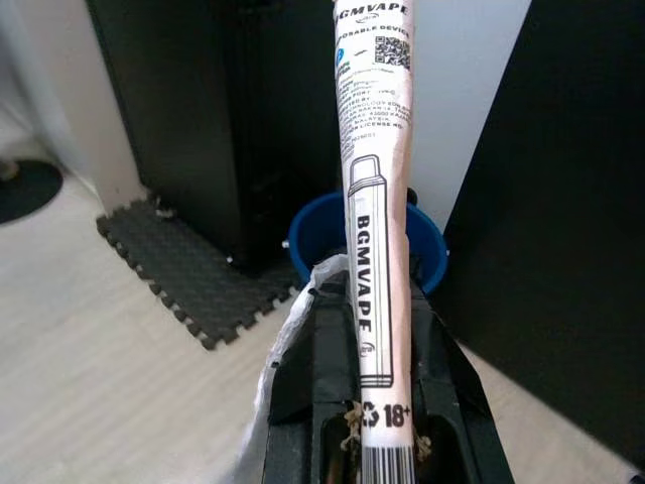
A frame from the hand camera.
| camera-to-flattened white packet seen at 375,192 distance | 75 millimetres. |
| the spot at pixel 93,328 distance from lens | 928 millimetres. |
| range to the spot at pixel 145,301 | 979 millimetres. |
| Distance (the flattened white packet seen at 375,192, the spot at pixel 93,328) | 1030 millimetres. |
